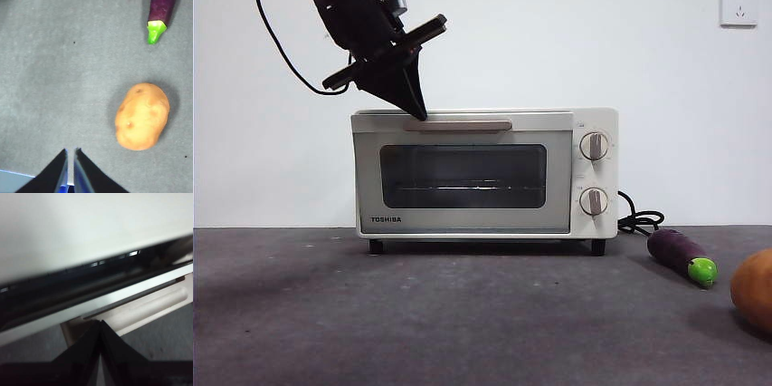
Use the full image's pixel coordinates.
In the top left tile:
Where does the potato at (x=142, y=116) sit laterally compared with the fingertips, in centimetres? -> Approximately 8.7 cm to the right.
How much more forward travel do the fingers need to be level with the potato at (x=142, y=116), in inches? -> 5.1 in in the pointing direction.
